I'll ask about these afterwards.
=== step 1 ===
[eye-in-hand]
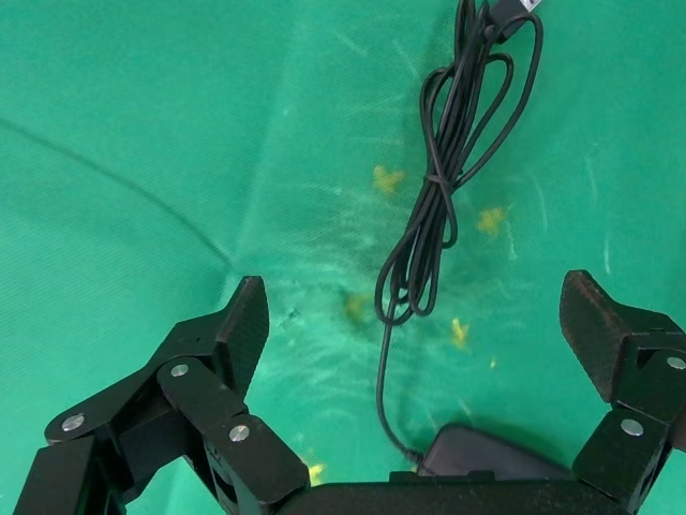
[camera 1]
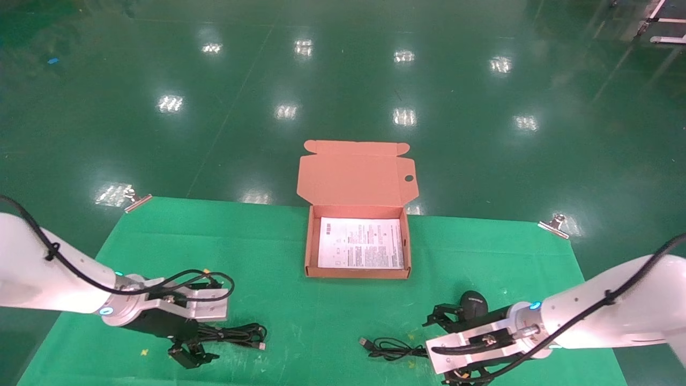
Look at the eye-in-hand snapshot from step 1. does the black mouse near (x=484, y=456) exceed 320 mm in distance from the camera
No.
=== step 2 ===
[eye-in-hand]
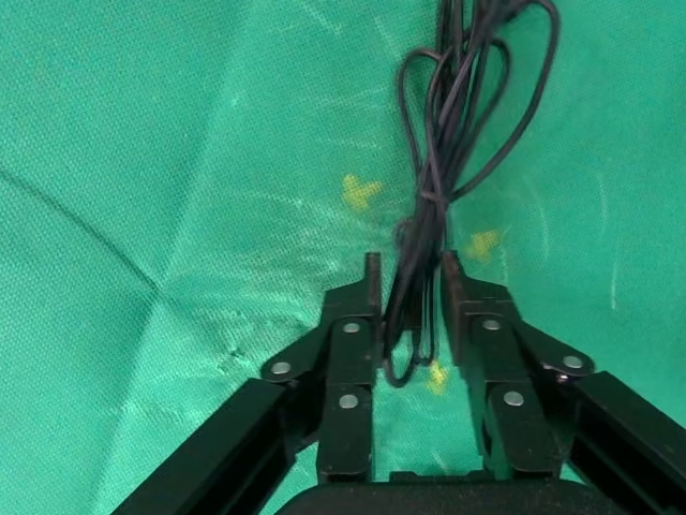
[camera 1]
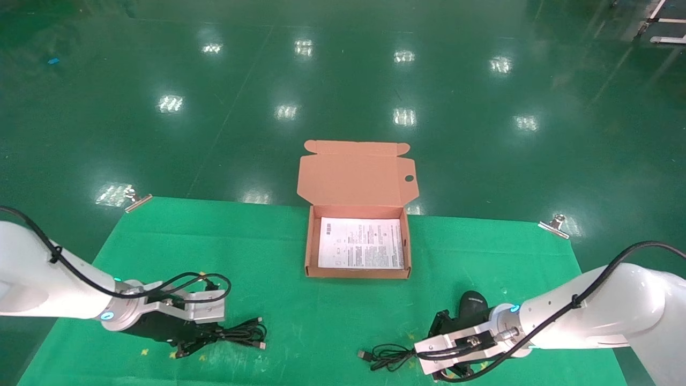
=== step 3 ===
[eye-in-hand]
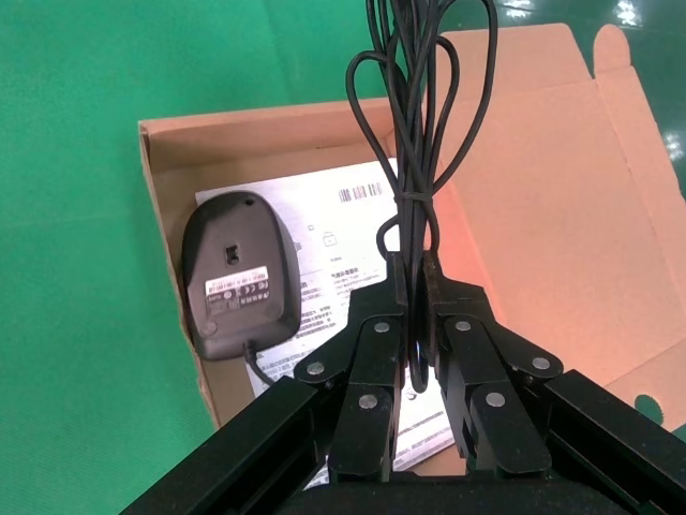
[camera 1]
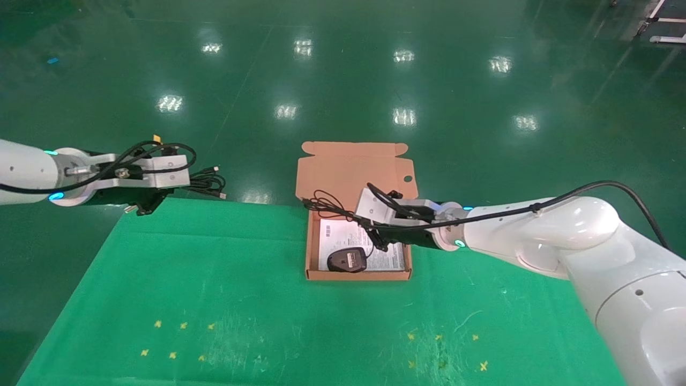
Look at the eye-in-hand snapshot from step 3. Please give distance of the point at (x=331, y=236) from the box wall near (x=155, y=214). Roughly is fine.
Approx. 110 mm.
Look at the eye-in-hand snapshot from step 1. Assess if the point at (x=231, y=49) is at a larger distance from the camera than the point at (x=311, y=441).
No.
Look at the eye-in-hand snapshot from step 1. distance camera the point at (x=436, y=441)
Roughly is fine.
Approx. 218 mm.
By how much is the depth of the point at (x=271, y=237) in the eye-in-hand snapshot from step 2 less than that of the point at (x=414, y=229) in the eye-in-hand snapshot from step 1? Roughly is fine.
26 mm.
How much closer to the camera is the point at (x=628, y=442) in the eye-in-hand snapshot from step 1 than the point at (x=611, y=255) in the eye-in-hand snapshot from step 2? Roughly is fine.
115 mm.
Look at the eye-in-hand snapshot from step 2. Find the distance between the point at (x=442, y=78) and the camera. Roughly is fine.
Approx. 158 mm.
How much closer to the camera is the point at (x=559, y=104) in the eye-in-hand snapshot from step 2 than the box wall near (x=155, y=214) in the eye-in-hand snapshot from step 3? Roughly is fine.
107 mm.
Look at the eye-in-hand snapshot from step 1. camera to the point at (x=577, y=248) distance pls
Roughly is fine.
Approx. 219 mm.
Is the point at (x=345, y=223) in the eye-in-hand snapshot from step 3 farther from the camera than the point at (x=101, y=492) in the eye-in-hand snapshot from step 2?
Yes.
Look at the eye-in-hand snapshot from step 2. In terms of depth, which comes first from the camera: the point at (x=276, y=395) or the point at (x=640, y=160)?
The point at (x=276, y=395).
